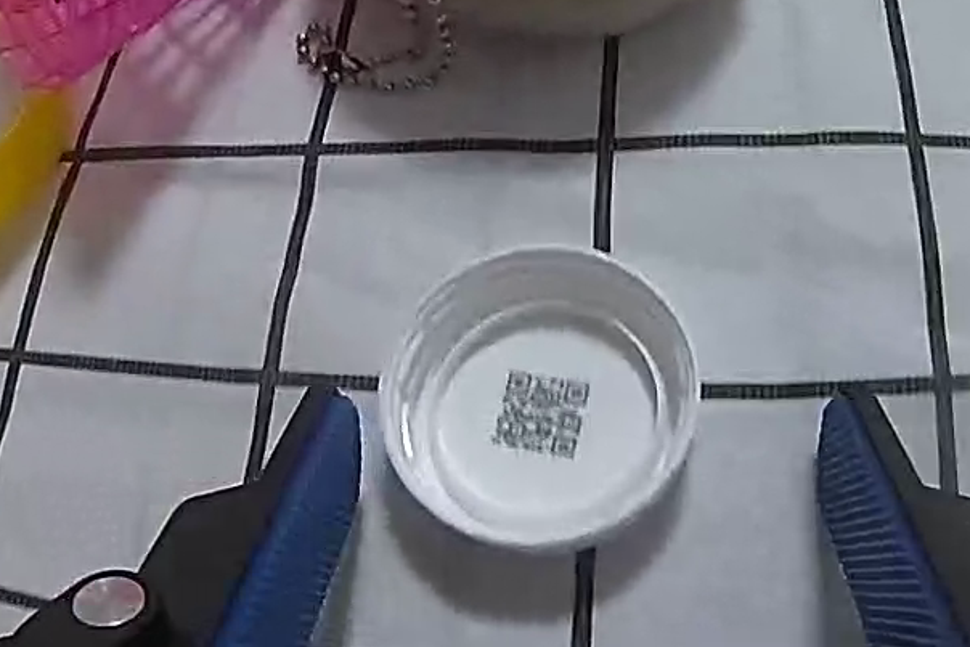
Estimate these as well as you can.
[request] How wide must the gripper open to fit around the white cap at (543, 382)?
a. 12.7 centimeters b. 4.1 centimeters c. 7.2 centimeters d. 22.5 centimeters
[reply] b
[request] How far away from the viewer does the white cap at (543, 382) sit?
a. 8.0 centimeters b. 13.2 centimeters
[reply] b
